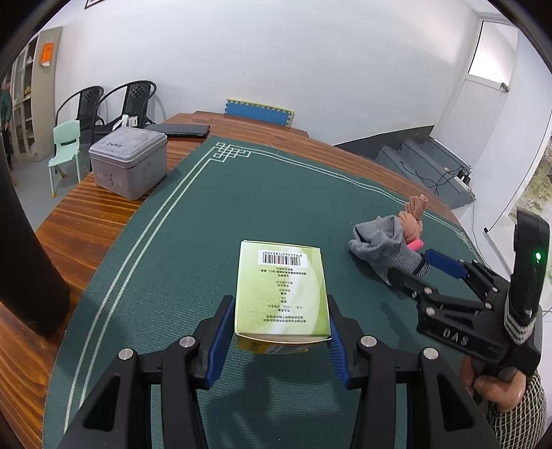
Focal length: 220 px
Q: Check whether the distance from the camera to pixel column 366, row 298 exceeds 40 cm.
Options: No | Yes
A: No
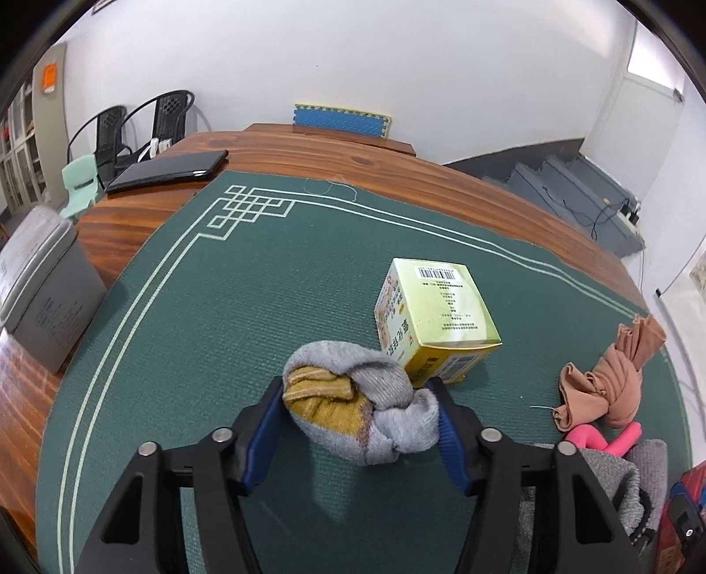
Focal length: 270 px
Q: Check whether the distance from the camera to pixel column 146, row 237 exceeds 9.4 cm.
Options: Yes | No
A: Yes
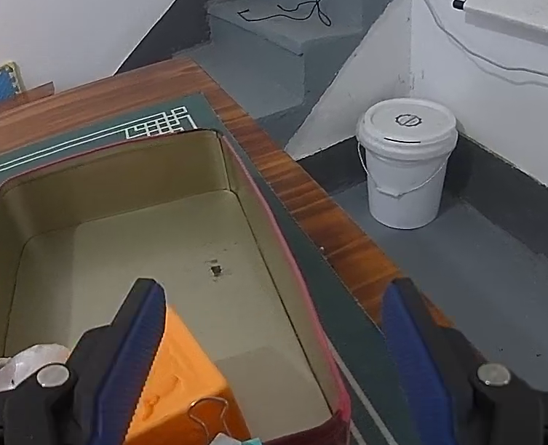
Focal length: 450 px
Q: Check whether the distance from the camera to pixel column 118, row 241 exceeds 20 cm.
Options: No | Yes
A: Yes
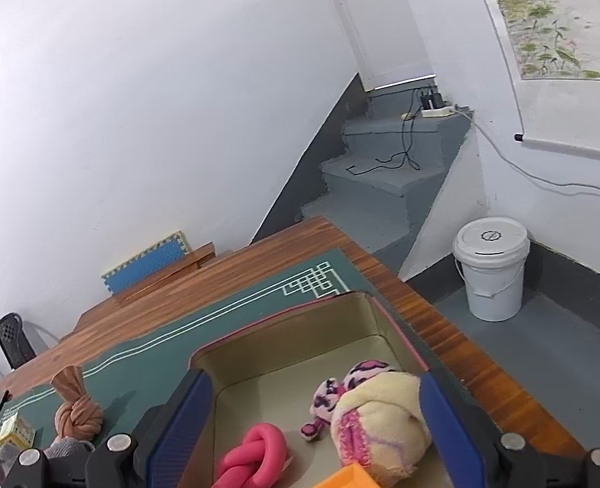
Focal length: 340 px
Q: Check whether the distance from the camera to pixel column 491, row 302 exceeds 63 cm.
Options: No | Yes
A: Yes
